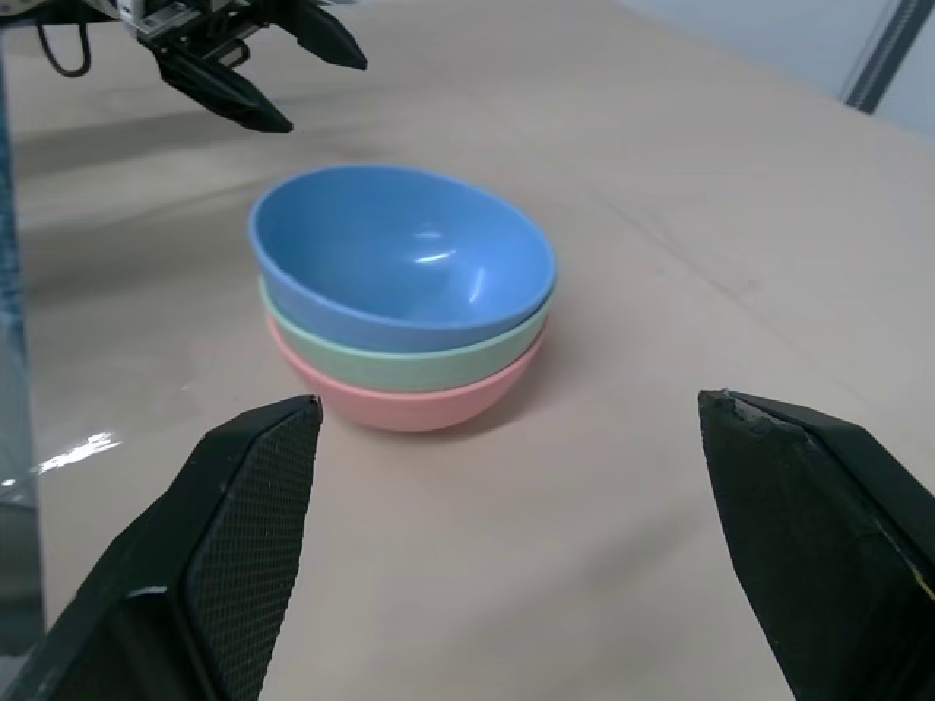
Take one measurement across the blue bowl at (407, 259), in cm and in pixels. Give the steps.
Actual size ≈ 12.9 cm
Edge pixels: (259, 259), (552, 259)
Apparent size = 552 - 259 = 293 px
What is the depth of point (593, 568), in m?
0.221
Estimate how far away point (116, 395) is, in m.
0.280
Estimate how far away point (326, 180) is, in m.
0.287
